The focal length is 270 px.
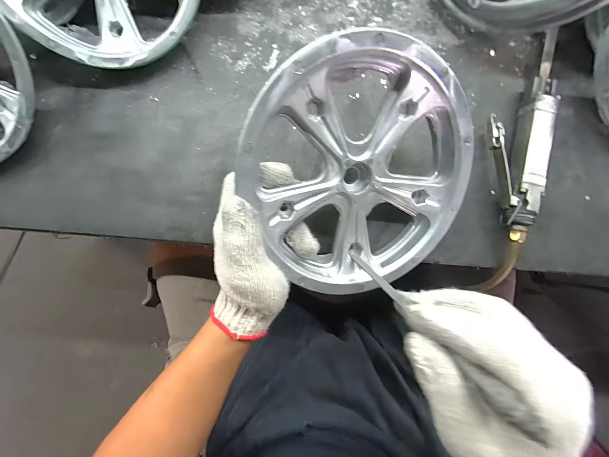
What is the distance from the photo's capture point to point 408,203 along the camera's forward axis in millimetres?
282

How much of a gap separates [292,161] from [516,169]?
0.781 feet

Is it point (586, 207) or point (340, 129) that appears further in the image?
point (586, 207)

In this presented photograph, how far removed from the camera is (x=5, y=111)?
0.973 feet

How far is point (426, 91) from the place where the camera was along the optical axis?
0.235m

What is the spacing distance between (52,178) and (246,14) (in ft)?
0.980

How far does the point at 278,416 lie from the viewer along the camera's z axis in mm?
342

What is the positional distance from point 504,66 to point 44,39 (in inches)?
19.38

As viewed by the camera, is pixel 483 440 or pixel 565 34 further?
pixel 565 34

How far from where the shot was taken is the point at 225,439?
0.342 m

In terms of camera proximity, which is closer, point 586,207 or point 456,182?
point 456,182

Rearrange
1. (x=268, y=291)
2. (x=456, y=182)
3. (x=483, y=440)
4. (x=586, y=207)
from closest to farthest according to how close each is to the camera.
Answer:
1. (x=483, y=440)
2. (x=268, y=291)
3. (x=456, y=182)
4. (x=586, y=207)

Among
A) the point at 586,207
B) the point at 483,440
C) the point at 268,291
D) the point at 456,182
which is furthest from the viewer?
the point at 586,207

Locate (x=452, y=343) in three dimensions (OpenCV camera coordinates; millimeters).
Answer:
(86, 67, 160)

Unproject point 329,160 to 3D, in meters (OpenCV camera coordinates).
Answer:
(0.022, -0.060, 0.245)

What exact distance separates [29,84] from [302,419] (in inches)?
18.72

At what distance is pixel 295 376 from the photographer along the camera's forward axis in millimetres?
376

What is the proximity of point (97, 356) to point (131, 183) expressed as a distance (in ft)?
3.701

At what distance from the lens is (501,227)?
11.72 inches

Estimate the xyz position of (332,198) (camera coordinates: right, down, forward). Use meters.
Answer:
(0.026, -0.028, 0.256)

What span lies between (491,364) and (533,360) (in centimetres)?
4.7

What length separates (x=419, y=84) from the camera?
0.232m

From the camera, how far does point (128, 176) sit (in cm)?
31.8
